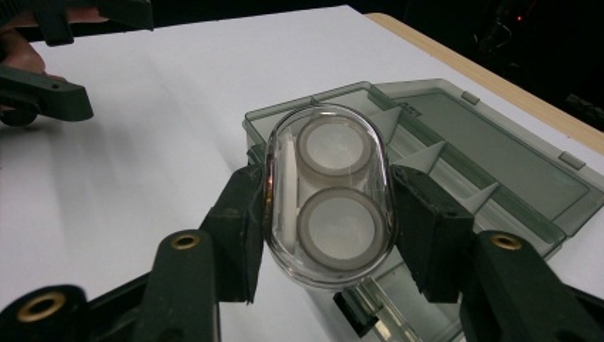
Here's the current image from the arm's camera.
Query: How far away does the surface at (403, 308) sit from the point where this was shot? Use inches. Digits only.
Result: 7.5
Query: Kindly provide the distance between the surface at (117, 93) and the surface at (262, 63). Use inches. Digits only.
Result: 6.6
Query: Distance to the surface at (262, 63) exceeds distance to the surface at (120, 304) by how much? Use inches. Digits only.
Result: 12.8
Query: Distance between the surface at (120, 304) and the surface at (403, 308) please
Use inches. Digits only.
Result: 6.8
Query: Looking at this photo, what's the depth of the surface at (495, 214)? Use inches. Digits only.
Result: 9.1
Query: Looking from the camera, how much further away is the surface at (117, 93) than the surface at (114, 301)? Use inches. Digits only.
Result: 10.1
